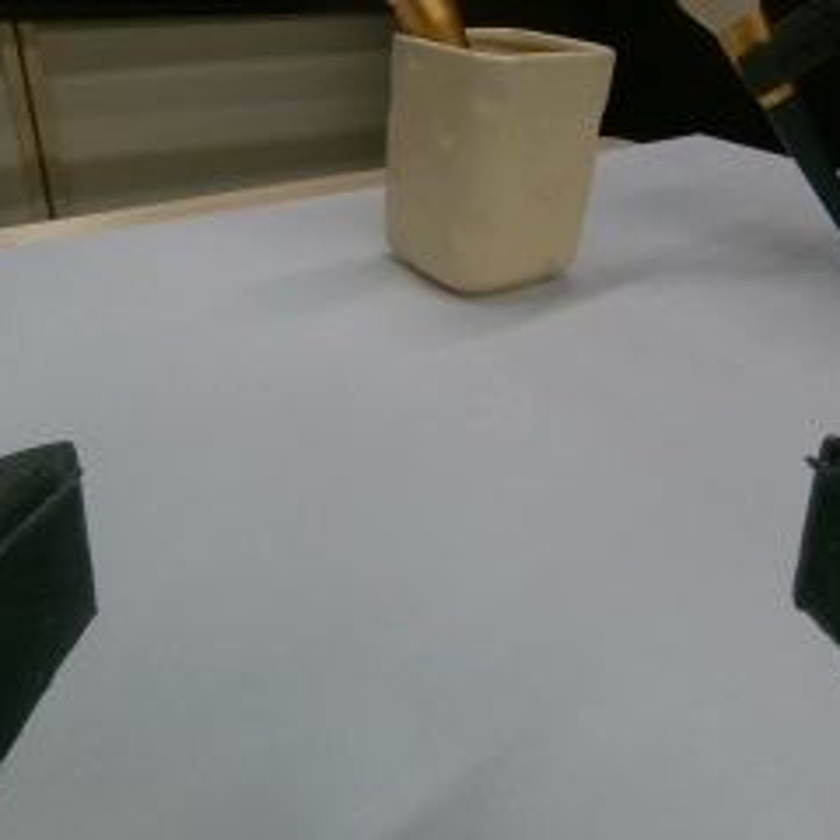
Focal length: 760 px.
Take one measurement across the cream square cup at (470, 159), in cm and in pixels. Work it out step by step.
Real size ≈ 9.5 cm
Edges: (391, 155), (593, 166)
Size in the image = √((593 - 391)² + (166 - 155)²) = 202 px
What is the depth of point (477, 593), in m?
0.211
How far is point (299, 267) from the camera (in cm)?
39.1
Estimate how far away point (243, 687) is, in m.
0.183
